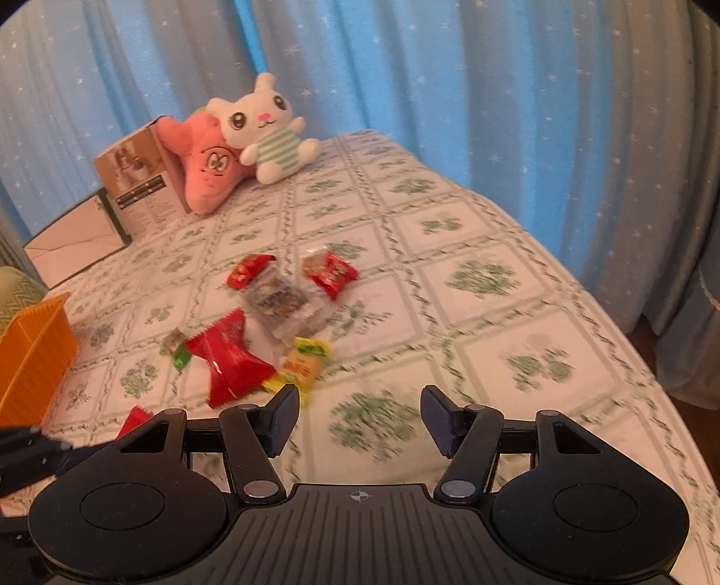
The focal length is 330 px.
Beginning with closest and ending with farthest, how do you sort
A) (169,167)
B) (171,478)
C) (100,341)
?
(171,478) → (100,341) → (169,167)

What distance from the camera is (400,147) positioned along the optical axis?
48.8 cm

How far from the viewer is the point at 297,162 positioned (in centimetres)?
48.9

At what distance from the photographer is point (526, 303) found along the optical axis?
21.1 centimetres

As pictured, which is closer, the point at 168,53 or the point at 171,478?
the point at 171,478

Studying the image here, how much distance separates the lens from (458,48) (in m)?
0.531

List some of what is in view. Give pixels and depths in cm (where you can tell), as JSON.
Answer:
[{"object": "white bunny plush", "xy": [266, 131], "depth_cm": 44.4}, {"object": "yellow candy", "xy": [302, 365], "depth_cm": 20.9}, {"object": "orange basket", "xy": [32, 351]}, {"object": "big red packet", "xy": [230, 360], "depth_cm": 20.6}, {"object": "brown box", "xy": [140, 180], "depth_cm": 45.8}, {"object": "pink plush", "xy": [212, 167], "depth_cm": 47.6}]

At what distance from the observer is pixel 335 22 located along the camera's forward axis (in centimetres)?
47.6

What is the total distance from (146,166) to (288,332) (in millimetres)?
460

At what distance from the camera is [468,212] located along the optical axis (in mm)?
310

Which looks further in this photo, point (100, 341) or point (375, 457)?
point (100, 341)

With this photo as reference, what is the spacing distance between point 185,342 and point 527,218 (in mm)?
814

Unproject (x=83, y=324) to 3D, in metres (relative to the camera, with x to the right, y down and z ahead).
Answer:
(-0.382, 0.018, 0.350)

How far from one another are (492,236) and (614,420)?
0.185 meters

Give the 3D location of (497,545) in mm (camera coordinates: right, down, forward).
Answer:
(22, 38, 41)

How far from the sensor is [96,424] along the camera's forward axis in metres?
0.220

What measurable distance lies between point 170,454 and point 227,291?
0.263 metres

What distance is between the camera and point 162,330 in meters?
0.290
